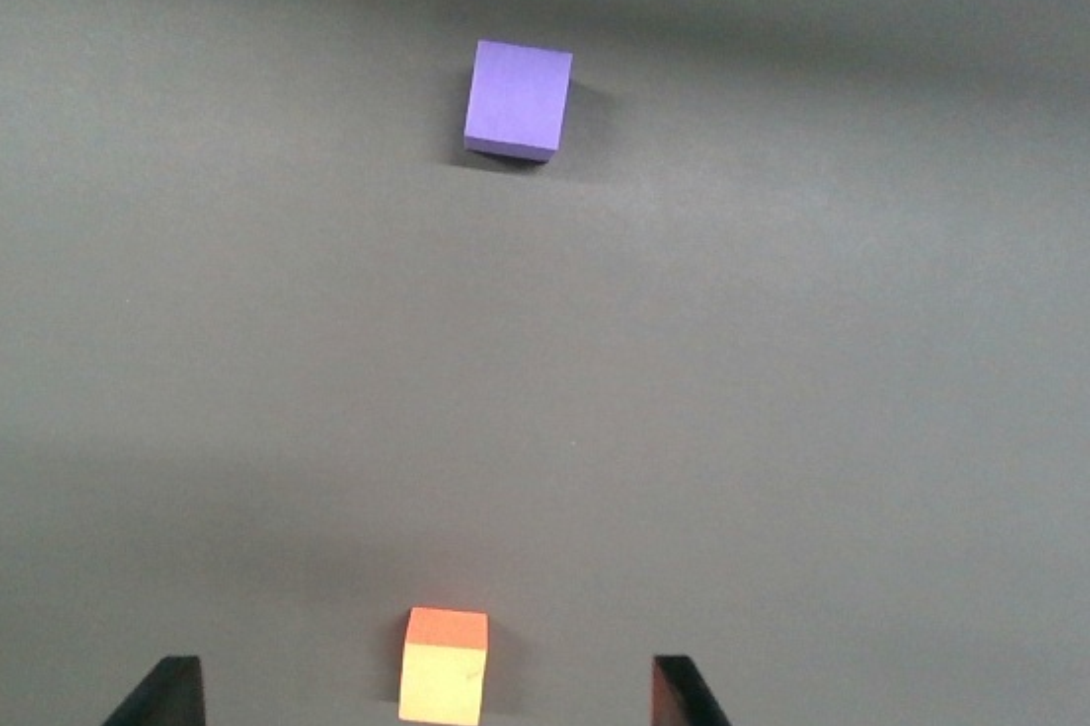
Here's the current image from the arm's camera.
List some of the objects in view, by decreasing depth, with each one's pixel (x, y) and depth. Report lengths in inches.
- orange cube: [445, 657]; 21.8 in
- purple cube: [518, 95]; 19.1 in

